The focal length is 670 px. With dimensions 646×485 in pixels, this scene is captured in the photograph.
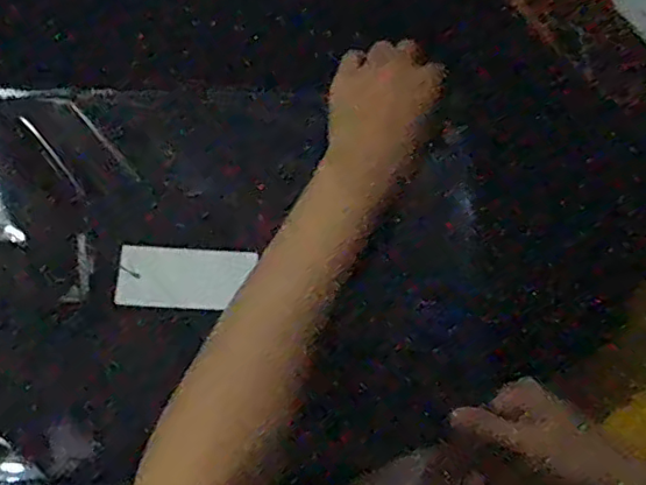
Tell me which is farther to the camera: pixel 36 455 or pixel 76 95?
pixel 76 95

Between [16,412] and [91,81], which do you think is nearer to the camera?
[16,412]

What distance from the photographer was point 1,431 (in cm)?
41.5

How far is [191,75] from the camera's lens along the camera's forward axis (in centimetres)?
46.6

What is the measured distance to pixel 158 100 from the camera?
0.467 m

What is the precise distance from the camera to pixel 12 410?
0.421 m

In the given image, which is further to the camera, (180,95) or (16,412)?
(180,95)

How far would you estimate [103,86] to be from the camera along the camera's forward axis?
467mm

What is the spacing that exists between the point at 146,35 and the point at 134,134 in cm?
6.8

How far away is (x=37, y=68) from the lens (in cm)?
46.2

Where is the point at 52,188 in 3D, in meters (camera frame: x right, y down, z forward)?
(-0.181, -0.036, 0.450)

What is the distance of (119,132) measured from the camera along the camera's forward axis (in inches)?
18.32

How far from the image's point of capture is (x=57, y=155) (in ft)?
1.495

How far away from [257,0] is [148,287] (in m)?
0.202

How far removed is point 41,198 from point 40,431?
0.493ft

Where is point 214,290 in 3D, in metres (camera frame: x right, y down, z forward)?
(-0.070, 0.031, 0.435)

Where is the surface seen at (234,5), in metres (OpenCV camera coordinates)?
(-0.059, -0.158, 0.449)

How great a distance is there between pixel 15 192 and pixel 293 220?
0.185m

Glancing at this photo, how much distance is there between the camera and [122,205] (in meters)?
0.457

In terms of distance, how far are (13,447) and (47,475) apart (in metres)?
0.027

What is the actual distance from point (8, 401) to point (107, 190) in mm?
149
